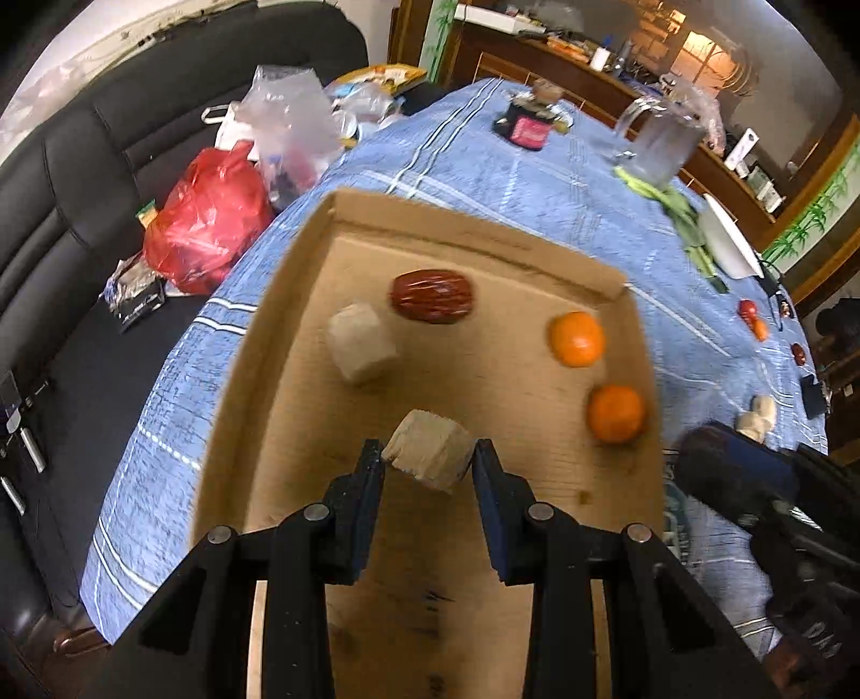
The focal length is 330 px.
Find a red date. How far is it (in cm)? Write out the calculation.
Location: (433, 296)
Endpoints: (389, 297), (474, 297)
Size in pixels = 474 - 389 = 85 px
True size: about 4.4 cm
Depth = focal length * true size / size in pixels = 330 * 4.4 / 85 = 17.1 cm
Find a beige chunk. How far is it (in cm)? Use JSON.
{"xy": [430, 449], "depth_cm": 10.6}
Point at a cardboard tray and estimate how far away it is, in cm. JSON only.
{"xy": [473, 242], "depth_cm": 18.9}
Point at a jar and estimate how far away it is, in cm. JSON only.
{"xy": [530, 127], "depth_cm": 29.2}
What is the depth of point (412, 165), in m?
0.24
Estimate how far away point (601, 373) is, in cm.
19.6
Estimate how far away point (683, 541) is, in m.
0.16
